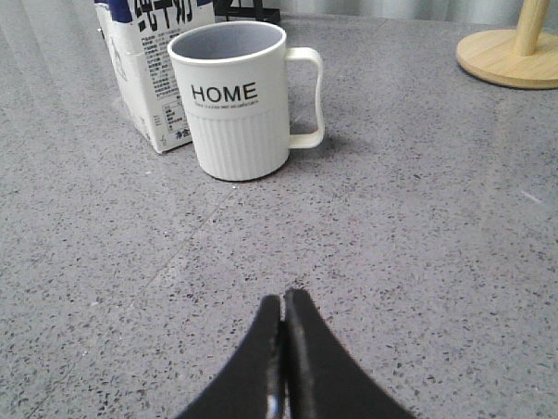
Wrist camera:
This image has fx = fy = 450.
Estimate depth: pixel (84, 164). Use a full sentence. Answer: The range from the camera to pixel (84, 164) is 38.6 cm.
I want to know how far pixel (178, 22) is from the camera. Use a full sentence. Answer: Pixel (178, 22) lies at roughly 33.0 cm from the camera.
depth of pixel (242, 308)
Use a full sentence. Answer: In camera coordinates, pixel (242, 308) has a depth of 24.8 cm.
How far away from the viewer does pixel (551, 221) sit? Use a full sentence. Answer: From the viewpoint of this photo, pixel (551, 221) is 28.0 cm away.
